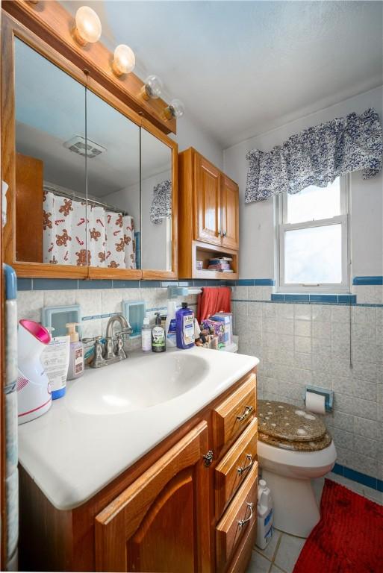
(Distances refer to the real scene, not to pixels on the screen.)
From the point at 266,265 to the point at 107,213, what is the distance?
1.28 metres

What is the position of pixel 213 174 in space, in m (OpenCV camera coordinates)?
(0.14, -0.74, 1.53)

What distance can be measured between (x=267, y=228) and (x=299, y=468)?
152cm

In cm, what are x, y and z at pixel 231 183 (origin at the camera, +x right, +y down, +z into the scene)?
(31, -79, 179)

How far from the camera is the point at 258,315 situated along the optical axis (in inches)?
73.4

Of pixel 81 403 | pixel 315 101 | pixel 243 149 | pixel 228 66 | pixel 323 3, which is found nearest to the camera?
pixel 81 403

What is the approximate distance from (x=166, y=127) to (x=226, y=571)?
1.94m

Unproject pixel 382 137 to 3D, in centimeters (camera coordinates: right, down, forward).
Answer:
(113, -88, 138)

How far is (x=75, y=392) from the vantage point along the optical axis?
0.79 meters

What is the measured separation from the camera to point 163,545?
0.58 m

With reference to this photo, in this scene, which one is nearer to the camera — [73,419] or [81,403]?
[73,419]

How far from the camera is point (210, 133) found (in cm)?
185

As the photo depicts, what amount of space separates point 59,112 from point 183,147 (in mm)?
964

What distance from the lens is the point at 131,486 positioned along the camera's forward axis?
50cm

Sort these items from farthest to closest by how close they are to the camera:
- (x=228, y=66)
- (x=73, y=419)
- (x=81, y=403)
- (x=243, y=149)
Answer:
(x=243, y=149) > (x=228, y=66) > (x=81, y=403) > (x=73, y=419)

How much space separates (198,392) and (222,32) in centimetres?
159

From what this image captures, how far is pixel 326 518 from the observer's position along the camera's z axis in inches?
49.4

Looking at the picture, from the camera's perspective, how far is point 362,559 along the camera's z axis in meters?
1.06

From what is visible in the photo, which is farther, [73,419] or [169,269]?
[169,269]

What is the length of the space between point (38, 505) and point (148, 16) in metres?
1.73

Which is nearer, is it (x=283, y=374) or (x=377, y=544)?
(x=377, y=544)

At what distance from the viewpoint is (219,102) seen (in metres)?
1.54

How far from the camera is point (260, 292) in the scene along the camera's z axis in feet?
6.09
